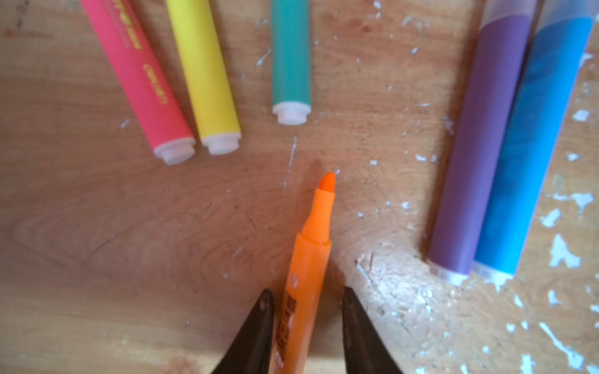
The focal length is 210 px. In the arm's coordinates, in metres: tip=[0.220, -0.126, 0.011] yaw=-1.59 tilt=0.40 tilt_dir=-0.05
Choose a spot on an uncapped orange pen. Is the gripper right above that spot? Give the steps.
Uncapped orange pen: pixel (310, 259)
Spot straight below the gripper: (303, 301)
Offset right in the image ≈ 0.003 m
Offset up in the image ≈ 0.022 m
Image right, in the arm's axes = (cos(yaw), sin(yaw)) = (cos(-1.59), sin(-1.59)) = (-0.019, -1.000)
Image up, in the arm's axes = (-sin(yaw), cos(yaw)) = (1.000, -0.019)
Move = offset right * image right + offset up * image up = 0.003 * (-0.019, -1.000) + 0.022 * (1.000, -0.019) = (0.022, -0.003) m
New position = tip + move = (0.220, -0.126) + (0.022, -0.003) = (0.242, -0.129) m
Distance to move = sqrt(0.022^2 + (-0.003)^2) = 0.022 m
Lined up (within 0.02 m)? 0.022 >= 0.02, so no
